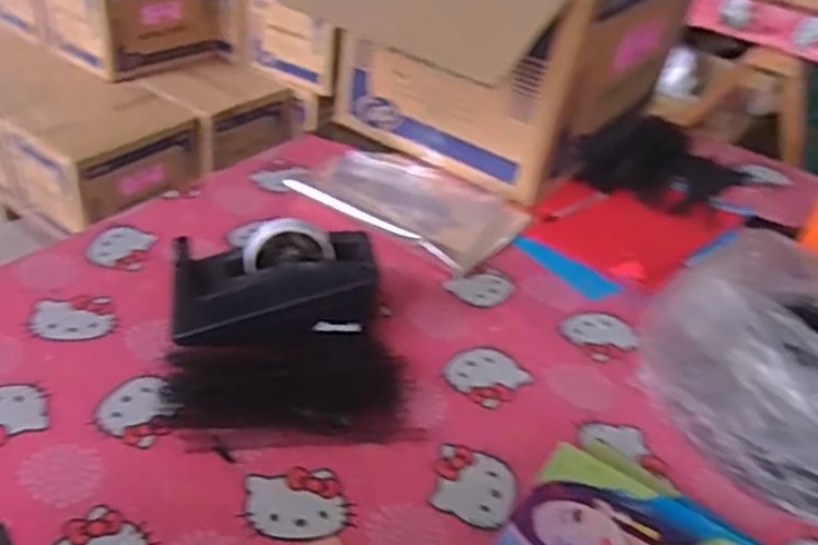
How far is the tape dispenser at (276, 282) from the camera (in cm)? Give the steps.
Edges: (172, 286), (380, 277)
Actual size ≈ 20.1 cm
Apparent size = sqrt((380 - 172)^2 + (286 - 277)^2) = 208 px
Focal length ≈ 740 px
Depth = focal length * actual size / apparent size = 740 * 20.1 / 208 = 71.5 cm
